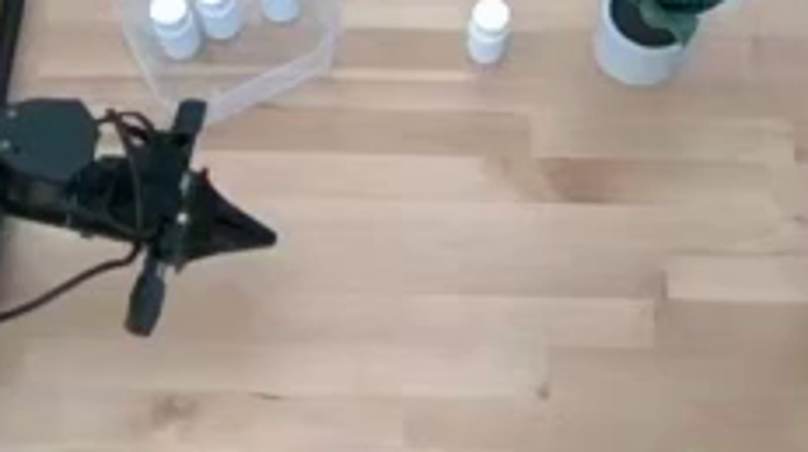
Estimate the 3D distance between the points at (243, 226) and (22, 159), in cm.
19.1
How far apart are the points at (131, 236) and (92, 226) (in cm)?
2.9
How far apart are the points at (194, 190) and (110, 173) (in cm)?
6.6
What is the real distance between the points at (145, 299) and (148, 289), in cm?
0.8
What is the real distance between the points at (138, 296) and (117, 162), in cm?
10.2
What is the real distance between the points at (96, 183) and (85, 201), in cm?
1.5
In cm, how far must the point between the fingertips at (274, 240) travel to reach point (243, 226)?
2.8
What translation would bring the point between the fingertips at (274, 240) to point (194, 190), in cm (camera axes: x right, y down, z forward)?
-6.0, -4.0, -2.0
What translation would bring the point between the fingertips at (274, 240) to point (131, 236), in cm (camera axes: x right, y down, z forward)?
-10.3, -0.7, -4.3
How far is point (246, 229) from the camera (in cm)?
87.8
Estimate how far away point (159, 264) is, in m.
0.842
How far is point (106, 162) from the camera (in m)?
0.835
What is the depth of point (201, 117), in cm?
87.2
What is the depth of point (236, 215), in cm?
86.9
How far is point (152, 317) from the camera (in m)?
0.800
